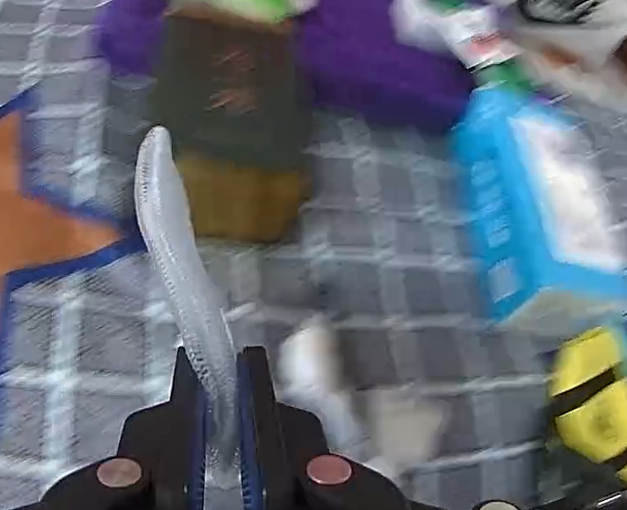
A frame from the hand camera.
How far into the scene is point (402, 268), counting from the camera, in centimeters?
31.8 cm

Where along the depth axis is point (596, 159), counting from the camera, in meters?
0.486 m

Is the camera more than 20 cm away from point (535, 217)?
yes

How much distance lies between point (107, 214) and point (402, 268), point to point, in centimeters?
16.6 cm

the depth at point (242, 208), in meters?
0.258 m

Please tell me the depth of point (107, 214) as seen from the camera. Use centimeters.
26.3 cm

